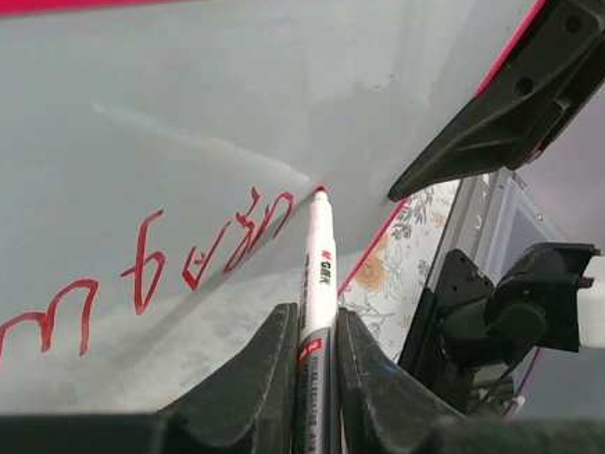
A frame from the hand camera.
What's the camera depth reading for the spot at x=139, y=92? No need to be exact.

~10 cm.

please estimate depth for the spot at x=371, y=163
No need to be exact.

~22 cm.

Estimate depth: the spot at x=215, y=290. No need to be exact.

~19 cm.

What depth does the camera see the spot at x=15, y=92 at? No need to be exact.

~8 cm.

